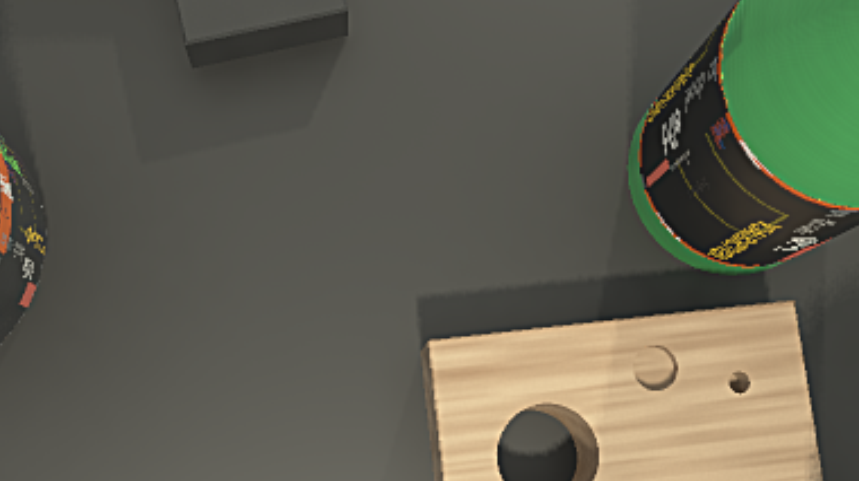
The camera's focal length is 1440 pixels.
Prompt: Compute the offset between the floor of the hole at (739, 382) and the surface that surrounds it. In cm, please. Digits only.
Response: 0.8

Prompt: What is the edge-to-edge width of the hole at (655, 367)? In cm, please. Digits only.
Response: 1.1

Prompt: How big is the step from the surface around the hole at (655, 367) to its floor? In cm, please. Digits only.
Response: 0.4

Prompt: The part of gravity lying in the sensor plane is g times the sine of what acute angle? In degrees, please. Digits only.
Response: 10

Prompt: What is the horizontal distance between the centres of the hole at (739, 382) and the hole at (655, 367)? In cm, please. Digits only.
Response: 2.1

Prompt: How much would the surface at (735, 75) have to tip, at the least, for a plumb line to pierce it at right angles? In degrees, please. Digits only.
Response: 89

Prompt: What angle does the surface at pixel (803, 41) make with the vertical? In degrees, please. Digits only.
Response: 25

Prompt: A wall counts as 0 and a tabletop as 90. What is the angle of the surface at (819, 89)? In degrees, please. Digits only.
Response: 25

